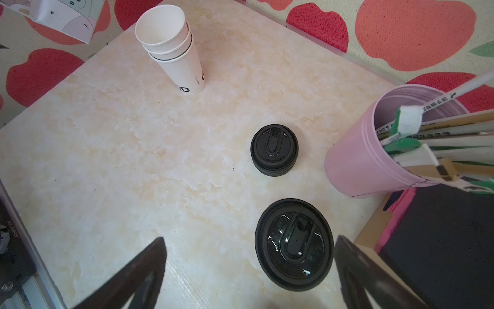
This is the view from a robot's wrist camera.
Suppose the black lid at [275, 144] gets towed away from the pink cup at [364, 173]. Which side of the black lid is at the back, right or left?
right
Sliding the pink cup straight sideways out of the frame, which way is the longer trip, right or left?
left
